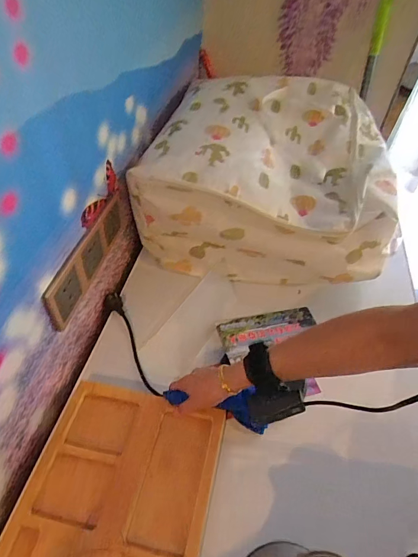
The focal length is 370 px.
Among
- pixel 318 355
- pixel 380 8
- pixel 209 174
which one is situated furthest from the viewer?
pixel 380 8

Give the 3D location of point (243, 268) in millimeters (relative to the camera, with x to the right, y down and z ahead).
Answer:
(70, -21, 765)

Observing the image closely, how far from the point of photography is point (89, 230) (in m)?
0.590

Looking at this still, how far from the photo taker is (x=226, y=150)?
2.243 ft

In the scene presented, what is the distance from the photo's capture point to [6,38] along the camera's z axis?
1.129ft

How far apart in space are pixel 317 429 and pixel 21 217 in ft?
1.705

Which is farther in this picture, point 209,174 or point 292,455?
point 209,174

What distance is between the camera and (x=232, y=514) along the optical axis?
19.92 inches

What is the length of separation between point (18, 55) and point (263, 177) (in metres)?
0.440

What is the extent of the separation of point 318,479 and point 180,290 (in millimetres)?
413

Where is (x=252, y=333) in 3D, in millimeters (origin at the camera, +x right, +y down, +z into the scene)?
(80, 102, 685)

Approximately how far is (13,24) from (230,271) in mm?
524

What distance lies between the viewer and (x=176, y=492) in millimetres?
483

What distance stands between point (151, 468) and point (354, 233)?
0.506 meters

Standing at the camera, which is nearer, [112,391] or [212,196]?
[112,391]

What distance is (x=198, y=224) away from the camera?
0.680 meters

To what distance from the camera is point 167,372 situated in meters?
0.629

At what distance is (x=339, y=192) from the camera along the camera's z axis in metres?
0.726

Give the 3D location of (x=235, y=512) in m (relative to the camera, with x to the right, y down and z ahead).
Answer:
(0.036, 0.321, 0.508)

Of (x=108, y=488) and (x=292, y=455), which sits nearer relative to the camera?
(x=108, y=488)

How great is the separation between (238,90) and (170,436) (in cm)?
74.0

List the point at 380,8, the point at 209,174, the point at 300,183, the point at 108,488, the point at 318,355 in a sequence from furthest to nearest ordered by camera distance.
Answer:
1. the point at 380,8
2. the point at 300,183
3. the point at 209,174
4. the point at 108,488
5. the point at 318,355

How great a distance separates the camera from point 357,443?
57.1cm
